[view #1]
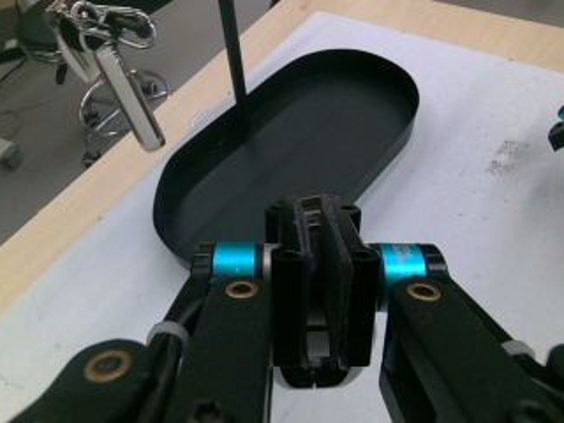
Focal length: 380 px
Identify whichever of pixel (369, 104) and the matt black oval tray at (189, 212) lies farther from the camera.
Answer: pixel (369, 104)
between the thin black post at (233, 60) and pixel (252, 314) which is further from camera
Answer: the thin black post at (233, 60)
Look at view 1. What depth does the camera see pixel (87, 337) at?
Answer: 30cm
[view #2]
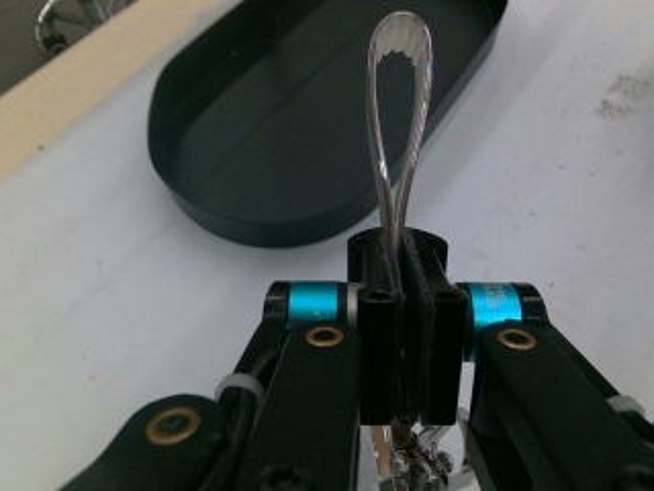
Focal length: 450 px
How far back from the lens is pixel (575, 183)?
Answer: 27cm
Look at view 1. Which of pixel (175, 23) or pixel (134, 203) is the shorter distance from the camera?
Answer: pixel (134, 203)
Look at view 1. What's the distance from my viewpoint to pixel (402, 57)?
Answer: 45cm
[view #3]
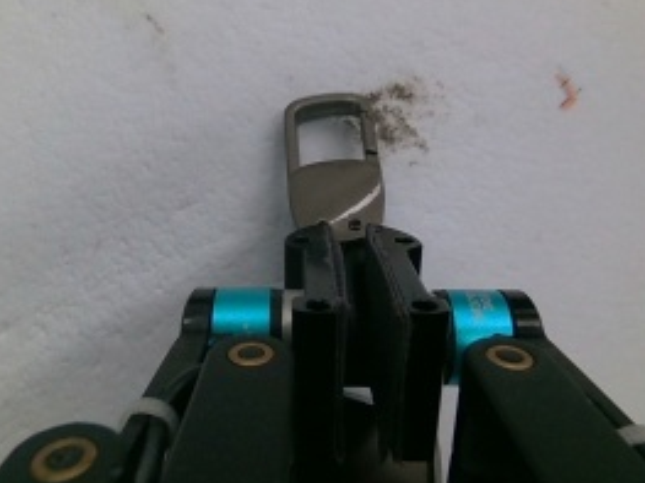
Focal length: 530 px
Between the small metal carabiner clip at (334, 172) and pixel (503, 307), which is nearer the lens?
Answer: pixel (503, 307)
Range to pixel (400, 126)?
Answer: 14cm
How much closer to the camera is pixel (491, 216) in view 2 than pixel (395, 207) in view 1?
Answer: 8cm
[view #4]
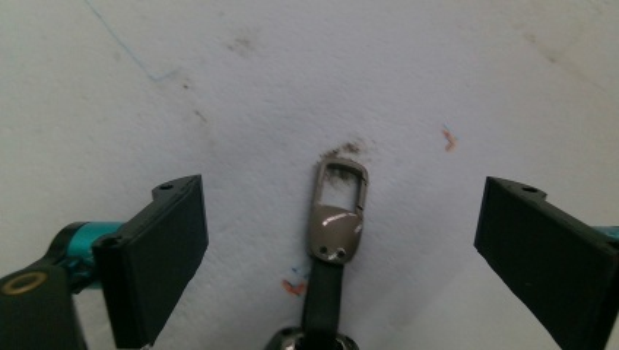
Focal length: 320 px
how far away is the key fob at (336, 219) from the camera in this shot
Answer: 12cm
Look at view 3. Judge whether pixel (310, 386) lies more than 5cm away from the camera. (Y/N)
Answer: Y
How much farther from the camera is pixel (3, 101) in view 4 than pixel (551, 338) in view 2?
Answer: 5cm
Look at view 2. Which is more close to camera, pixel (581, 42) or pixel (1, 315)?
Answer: pixel (1, 315)
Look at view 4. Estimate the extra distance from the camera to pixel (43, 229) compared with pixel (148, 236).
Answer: 5cm
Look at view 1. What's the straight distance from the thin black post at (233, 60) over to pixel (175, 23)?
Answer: 163cm
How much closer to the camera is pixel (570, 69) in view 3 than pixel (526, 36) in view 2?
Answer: 17cm
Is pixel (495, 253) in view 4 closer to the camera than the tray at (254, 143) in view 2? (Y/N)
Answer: Y
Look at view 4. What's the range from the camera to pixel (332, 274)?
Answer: 12cm
